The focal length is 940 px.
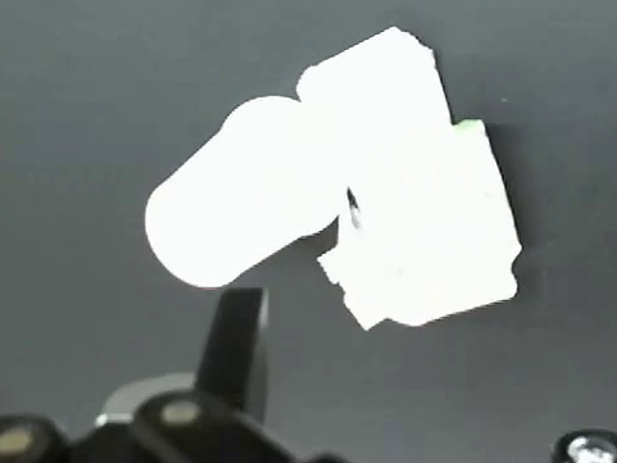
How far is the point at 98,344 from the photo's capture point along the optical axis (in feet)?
2.344

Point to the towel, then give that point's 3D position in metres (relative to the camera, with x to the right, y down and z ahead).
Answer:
(426, 235), at (0.069, 0.002, 0.546)

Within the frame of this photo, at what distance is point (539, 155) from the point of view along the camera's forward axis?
522 mm

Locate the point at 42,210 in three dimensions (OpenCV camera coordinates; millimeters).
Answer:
(-190, -15, 686)

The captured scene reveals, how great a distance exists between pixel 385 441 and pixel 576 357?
5.98 inches

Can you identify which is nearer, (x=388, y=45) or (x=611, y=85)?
(x=611, y=85)

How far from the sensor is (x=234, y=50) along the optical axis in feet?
1.883

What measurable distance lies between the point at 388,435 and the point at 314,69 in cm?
25.3

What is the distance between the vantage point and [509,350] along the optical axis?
57.6 centimetres

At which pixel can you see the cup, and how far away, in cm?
[241,198], 56.1 cm

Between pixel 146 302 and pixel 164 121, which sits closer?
pixel 164 121

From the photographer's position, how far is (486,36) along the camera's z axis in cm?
50.8

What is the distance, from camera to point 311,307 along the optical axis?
2.045 feet

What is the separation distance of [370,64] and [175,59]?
13.2cm

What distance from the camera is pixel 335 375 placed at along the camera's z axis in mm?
637

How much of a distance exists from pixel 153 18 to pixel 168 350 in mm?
241

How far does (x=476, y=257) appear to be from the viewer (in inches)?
21.29

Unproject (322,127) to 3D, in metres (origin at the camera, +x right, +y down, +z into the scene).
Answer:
(0.009, -0.062, 0.564)

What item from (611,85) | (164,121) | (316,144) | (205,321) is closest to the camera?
(611,85)
